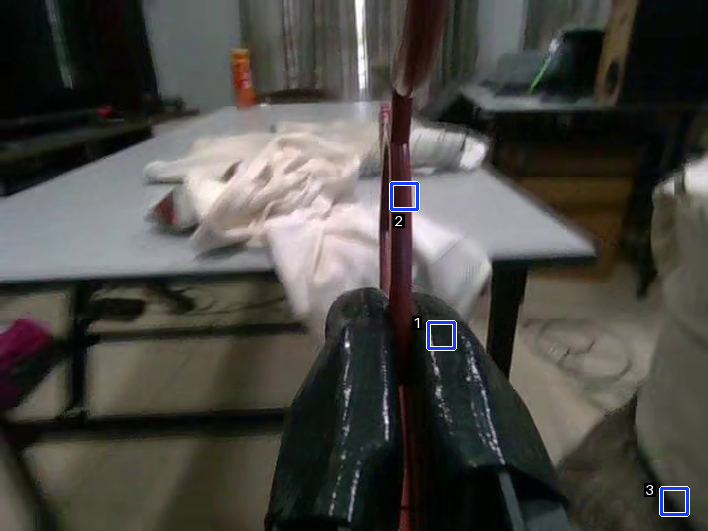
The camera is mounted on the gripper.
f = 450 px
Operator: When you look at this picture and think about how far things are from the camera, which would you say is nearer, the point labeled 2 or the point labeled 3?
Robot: The nearer one is the point labeled 2.
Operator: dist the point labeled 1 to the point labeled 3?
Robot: Estimated: 58.5 cm.
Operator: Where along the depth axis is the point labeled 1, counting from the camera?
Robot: I'd estimate 7.3 cm.
